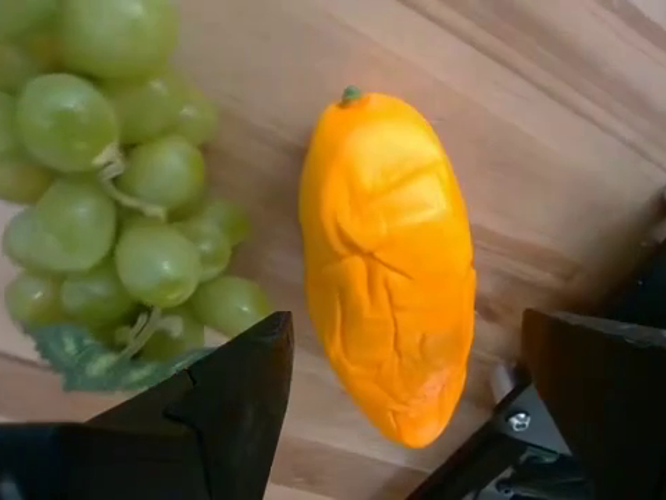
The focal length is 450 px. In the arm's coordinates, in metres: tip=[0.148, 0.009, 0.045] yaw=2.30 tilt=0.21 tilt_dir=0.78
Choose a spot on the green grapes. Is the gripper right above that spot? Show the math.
Green grapes: pixel (111, 182)
Spot straight below the gripper: (408, 308)
Offset right in the image: about -0.069 m
Offset up in the image: about 0.032 m
Image right, in the arm's axes = (cos(yaw), sin(yaw)) = (cos(2.30), sin(2.30)) = (-0.666, 0.746)
Image up, in the arm's axes = (-sin(yaw), cos(yaw)) = (-0.746, -0.666)
Move = offset right * image right + offset up * image up = -0.069 * (-0.666, 0.746) + 0.032 * (-0.746, -0.666) = (0.022, -0.073) m
New position = tip + move = (0.148, 0.009) + (0.022, -0.073) = (0.170, -0.064) m
Length of the move = sqrt(0.022^2 + (-0.073)^2) = 0.076 m
Lined up (within 0.02 m)? 0.076 >= 0.02, so no
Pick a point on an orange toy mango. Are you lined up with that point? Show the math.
Orange toy mango: pixel (387, 264)
Spot straight below the gripper: (408, 308)
Offset right in the image: about -0.005 m
Offset up in the image: about 0.011 m
Image right, in the arm's axes = (cos(yaw), sin(yaw)) = (cos(2.30), sin(2.30)) = (-0.666, 0.746)
Image up, in the arm's axes = (-sin(yaw), cos(yaw)) = (-0.746, -0.666)
Move = offset right * image right + offset up * image up = -0.005 * (-0.666, 0.746) + 0.011 * (-0.746, -0.666) = (-0.005, -0.011) m
New position = tip + move = (0.148, 0.009) + (-0.005, -0.011) = (0.143, -0.002) m
Length of the move = sqrt((-0.005)^2 + (-0.011)^2) = 0.012 m
Lined up (within 0.02 m)? 0.012 < 0.02, so yes
